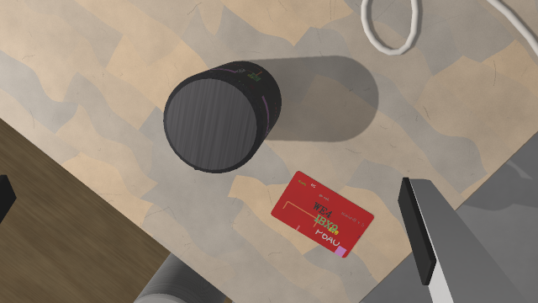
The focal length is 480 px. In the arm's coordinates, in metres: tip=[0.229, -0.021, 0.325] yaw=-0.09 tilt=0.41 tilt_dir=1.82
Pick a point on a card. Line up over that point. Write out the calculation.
Card: pixel (321, 215)
Where the gripper would land: (304, 69)
Error right in the picture ≈ 0.021 m
Error up in the picture ≈ -0.139 m
Picture right, in the arm's axes = (cos(yaw), sin(yaw)) = (cos(-0.09), sin(-0.09)) = (0.996, -0.090)
Picture up, in the arm's axes = (-sin(yaw), cos(yaw)) = (0.090, 0.996)
Move = error right × picture right + error up × picture up = 0.021 × (0.996, -0.090) + (-0.139) × (0.090, 0.996) = (0.008, -0.140) m
Goal = tip + move = (0.229, -0.021) + (0.008, -0.140) = (0.237, -0.161) m
Distance to move = √(0.008² + (-0.140)²) = 0.140 m
Lined up already (within 0.02 m)? 0.140 ≥ 0.02, so no
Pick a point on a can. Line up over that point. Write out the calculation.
Can: pixel (222, 115)
Where the gripper would land: (304, 69)
Error right in the picture ≈ -0.048 m
Error up in the picture ≈ -0.023 m
Picture right, in the arm's axes = (cos(yaw), sin(yaw)) = (cos(-0.09), sin(-0.09)) = (0.996, -0.090)
Picture up, in the arm's axes = (-sin(yaw), cos(yaw)) = (0.090, 0.996)
Move = error right × picture right + error up × picture up = -0.048 × (0.996, -0.090) + (-0.023) × (0.090, 0.996) = (-0.050, -0.019) m
Goal = tip + move = (0.229, -0.021) + (-0.050, -0.019) = (0.179, -0.040) m
Distance to move = √((-0.050)² + (-0.019)²) = 0.053 m
Lined up already (within 0.02 m)? 0.053 ≥ 0.02, so no
